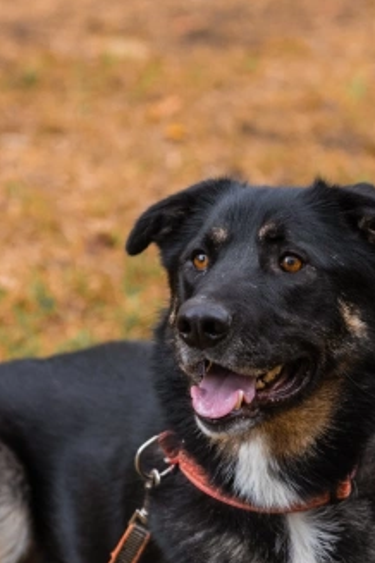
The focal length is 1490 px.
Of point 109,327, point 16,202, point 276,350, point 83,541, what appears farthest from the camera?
point 16,202

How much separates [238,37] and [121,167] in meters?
2.09

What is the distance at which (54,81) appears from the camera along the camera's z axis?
885 centimetres

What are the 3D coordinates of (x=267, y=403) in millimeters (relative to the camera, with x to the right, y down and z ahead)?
(202, 308, 3745)

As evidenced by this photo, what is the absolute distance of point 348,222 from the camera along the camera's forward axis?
3991 millimetres

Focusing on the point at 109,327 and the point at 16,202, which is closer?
the point at 109,327

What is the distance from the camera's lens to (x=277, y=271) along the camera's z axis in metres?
3.83

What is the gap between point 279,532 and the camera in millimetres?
3841

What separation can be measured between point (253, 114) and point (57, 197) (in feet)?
4.92

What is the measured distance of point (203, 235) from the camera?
3968 millimetres

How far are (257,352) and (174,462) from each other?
53 cm

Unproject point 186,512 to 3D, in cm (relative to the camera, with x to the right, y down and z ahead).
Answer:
(0, 62, 396)

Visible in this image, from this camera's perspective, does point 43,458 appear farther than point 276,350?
Yes

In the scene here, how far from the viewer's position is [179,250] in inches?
163

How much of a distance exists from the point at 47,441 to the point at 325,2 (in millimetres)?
6167

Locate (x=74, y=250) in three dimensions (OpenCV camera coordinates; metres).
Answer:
(-0.54, -0.15, 7.11)

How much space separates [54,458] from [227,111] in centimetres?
428

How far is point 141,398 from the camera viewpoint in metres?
4.54

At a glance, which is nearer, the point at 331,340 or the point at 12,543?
the point at 331,340

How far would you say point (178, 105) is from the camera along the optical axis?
8.59 meters

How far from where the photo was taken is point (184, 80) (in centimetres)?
894

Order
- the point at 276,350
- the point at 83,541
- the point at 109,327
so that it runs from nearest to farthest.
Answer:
the point at 276,350
the point at 83,541
the point at 109,327

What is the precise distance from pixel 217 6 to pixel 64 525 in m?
6.15
